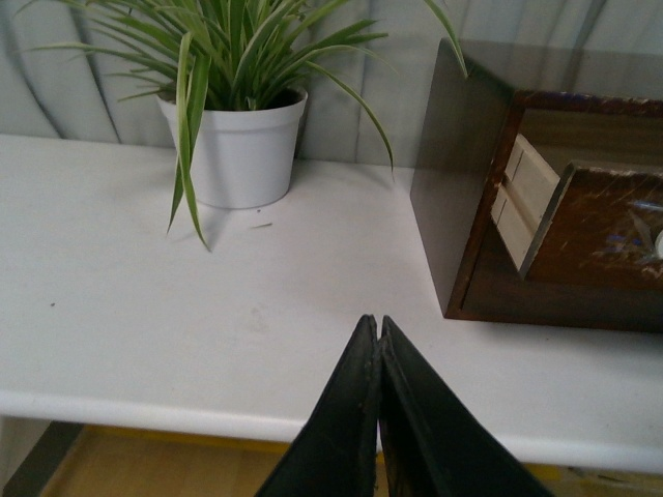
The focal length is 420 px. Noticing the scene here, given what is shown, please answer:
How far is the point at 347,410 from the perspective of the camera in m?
0.068

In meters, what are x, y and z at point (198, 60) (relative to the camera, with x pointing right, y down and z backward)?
(-0.137, -0.201, -0.426)

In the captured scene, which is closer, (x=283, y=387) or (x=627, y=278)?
(x=627, y=278)

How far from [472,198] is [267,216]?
0.934 ft

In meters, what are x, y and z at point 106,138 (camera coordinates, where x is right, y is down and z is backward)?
(-0.384, -0.199, -0.701)

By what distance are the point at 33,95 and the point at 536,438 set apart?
825 mm

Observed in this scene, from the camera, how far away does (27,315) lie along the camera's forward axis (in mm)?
375

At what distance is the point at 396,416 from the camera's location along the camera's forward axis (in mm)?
77

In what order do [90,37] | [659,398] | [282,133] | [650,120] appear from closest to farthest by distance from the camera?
[650,120] → [659,398] → [282,133] → [90,37]

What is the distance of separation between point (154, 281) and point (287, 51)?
0.315 metres

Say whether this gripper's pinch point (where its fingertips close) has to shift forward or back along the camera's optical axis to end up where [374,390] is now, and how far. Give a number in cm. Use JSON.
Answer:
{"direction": "back", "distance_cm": 2.7}

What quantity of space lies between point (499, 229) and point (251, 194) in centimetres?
33.5

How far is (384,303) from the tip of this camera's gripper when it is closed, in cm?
31.7

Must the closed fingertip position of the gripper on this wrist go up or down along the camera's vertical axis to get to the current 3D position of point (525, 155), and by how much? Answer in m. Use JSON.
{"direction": "up", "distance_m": 0.085}

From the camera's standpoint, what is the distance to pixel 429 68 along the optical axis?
590mm

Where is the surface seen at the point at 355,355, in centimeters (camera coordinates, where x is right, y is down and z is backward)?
(0.5, 2.0, -8.1)

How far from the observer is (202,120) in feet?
1.515

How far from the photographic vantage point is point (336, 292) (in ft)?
1.400

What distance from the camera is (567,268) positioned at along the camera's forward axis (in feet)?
0.835

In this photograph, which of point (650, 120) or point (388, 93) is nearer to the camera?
point (650, 120)

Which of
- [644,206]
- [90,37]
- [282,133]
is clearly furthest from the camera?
[90,37]

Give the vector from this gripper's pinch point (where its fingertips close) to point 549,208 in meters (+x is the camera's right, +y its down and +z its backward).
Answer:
(0.116, -0.045, -0.136)

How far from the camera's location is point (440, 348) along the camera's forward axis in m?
0.366

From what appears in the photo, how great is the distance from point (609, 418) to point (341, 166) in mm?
497

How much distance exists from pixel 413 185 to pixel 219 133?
0.905 feet

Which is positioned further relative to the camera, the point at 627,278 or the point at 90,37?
the point at 90,37

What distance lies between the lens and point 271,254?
0.476m
